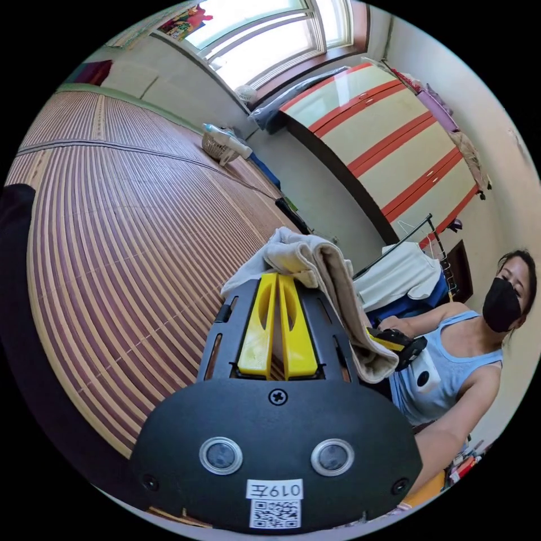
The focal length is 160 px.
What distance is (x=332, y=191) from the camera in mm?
2166

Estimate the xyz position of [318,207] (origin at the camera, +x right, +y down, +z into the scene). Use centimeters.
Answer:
(66.9, -101.0, 223.0)

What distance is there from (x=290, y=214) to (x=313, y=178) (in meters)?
1.365

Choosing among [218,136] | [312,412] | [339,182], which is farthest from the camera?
[339,182]

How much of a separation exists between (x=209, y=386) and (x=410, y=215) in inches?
97.21

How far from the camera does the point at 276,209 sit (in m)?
1.190

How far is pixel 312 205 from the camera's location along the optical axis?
2.234 metres

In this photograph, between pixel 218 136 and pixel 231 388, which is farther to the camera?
pixel 218 136

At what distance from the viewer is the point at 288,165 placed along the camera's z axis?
2143 millimetres

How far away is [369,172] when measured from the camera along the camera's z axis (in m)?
1.603

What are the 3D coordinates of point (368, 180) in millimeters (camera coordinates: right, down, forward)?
(1246, -1230, 1647)

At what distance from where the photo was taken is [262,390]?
4.9cm

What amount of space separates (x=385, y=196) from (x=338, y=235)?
911 mm

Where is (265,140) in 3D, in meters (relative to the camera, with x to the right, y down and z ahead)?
(-0.146, -2.212, 2.072)

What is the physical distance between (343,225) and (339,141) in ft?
4.071

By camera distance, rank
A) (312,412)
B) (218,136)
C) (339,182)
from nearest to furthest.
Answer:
(312,412)
(218,136)
(339,182)

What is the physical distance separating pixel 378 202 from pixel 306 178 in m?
1.123

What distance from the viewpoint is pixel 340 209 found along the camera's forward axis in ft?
7.232

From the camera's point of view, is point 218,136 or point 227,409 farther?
point 218,136

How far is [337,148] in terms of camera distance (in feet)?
5.435

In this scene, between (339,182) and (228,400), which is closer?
(228,400)

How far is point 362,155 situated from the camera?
5.096 feet

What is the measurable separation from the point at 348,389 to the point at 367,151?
8.248 ft
